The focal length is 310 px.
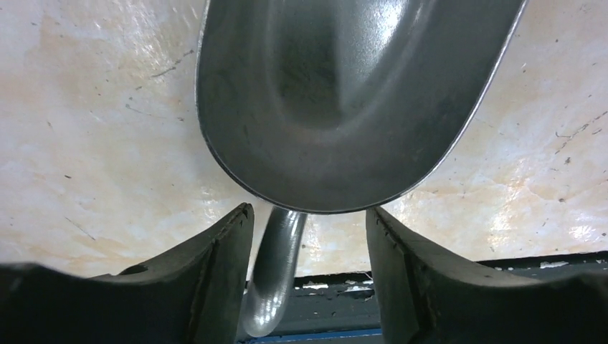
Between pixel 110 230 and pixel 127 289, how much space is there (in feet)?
0.485

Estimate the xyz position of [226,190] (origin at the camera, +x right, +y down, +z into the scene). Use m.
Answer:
(-0.042, 0.010, 0.157)

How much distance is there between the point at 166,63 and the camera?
11.9 cm

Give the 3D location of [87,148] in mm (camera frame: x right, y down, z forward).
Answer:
(-101, -11, 139)

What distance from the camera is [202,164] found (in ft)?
0.483

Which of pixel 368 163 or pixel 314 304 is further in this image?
pixel 314 304

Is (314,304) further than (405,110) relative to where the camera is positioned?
Yes

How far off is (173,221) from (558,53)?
0.637ft

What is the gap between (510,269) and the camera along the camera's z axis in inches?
8.02

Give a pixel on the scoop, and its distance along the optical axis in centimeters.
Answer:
[345, 100], 12.2 centimeters

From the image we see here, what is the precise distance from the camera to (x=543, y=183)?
0.162 metres

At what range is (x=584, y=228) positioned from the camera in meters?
0.184

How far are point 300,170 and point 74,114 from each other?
98mm

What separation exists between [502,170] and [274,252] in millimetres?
124

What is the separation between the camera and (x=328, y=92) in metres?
0.120

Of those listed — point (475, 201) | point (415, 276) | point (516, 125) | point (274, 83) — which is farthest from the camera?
point (475, 201)

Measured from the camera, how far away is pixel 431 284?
0.224ft

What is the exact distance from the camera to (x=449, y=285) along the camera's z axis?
6.0 cm
